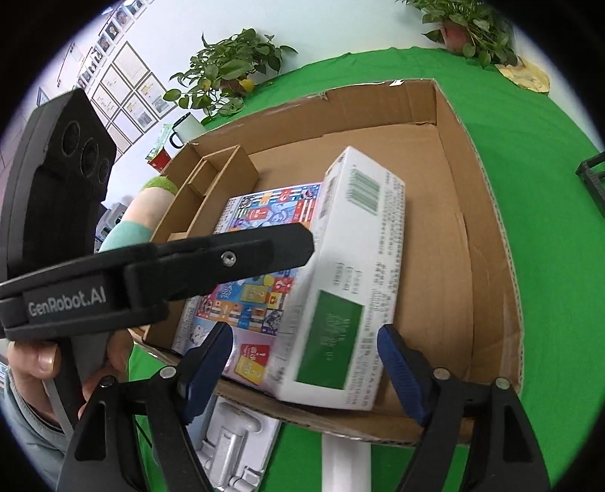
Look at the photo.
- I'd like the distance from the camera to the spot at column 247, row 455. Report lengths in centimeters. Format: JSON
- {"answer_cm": 12.3}
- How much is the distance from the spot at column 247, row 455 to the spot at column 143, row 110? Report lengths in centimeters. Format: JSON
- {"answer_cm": 161.3}
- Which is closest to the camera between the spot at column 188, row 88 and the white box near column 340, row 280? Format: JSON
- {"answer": "white box near column 340, row 280"}
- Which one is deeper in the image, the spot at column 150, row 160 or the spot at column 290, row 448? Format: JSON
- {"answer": "spot at column 150, row 160"}
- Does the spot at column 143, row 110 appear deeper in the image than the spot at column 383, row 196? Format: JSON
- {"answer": true}
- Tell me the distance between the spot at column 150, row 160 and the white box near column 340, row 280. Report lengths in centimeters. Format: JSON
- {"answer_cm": 61.6}
